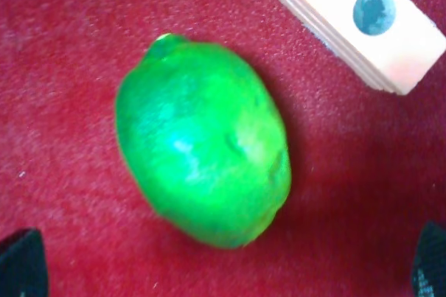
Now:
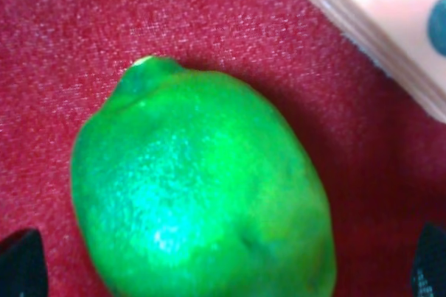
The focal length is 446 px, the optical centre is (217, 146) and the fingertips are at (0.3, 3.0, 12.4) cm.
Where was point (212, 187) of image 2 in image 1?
[208, 107]
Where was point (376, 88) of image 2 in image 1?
[328, 65]
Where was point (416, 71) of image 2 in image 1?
[349, 46]
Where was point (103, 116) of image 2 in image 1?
[139, 69]
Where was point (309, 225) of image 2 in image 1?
[270, 139]
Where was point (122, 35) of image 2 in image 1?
[146, 24]
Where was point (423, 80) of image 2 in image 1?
[355, 54]
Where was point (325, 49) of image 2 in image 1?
[291, 35]
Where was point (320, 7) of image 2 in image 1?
[286, 5]
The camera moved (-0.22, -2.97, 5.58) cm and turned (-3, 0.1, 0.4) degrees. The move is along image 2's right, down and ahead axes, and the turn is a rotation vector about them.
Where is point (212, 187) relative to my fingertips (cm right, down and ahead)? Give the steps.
In image 1: (208, 107)
Lens distortion: small
With the camera's turn undone = (208, 107) rotated by (3, -0.1, -0.4) degrees = (207, 83)
Shift in y = 83 - 187 = -104 px
Pixels from centre = 83 - 146 = -63 px
Depth = (focal length × move down - pixels from centre × move ahead) / shift = (446 × (-2.97) - (-63) × 5.58) / (-104) = (-1324.62 - (-351.54)) / (-104) = -973.08 / (-104) = 9.4 cm
Right of the camera = (x - centre x) × depth / focal length = (212 - 217) × 9.4 / 446 = -0.1 cm
Down from the camera = (y - centre y) × depth / focal length = (187 - 146) × 9.4 / 446 = 0.9 cm
From the fingertips = (right, down, depth) - fingertips = (-0.1, 0.9, 9.4) - (0.3, 3.0, 12.4) = (-0.4, -2.1, -3.0) cm
Between the fingers? no
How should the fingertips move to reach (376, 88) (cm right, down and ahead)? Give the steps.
In image 1: (328, 65)
Lens distortion: small
With the camera's turn undone = (328, 65) rotated by (3, -0.1, -0.4) degrees = (328, 40)
Shift in x = 328 - 376 = -48 px
Pixels from centre = 328 - 217 = 111 px
Depth = (focal length × move right - pixels from centre × move ahead) / shift = (446 × (-0.22) - 111 × 5.58) / (-48) = (-98.12 - 619.38) / (-48) = -717.5 / (-48) = 14.9 cm
Right of the camera = (x - centre x) × depth / focal length = (376 - 217) × 14.9 / 446 = 5.3 cm
Down from the camera = (y - centre y) × depth / focal length = (88 - 146) × 14.9 / 446 = -1.9 cm
From the fingertips = (right, down, depth) - fingertips = (5.3, -1.9, 14.9) - (0.3, 3.0, 12.4) = (5.0, -4.9, 2.5) cm
Between the fingers? no
